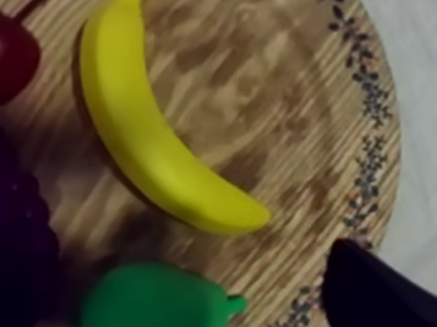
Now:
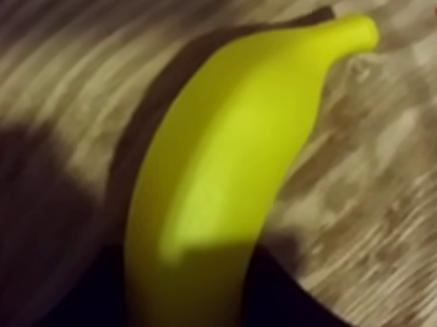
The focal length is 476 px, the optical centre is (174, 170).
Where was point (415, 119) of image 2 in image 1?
[287, 36]
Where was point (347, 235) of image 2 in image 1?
[259, 110]
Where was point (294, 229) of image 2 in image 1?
[222, 106]
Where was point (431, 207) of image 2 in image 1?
[316, 91]
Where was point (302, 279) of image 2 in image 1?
[236, 139]
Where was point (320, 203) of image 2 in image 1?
[235, 90]
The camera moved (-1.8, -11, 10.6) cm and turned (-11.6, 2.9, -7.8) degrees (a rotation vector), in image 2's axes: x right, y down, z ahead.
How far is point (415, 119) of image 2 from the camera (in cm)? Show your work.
Same point in image 1: (287, 36)
Lens distortion: too large to triangulate
Estimated depth: about 15.5 cm
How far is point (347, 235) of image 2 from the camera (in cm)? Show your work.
Same point in image 1: (259, 110)
Lens distortion: too large to triangulate
Estimated depth: about 16.5 cm
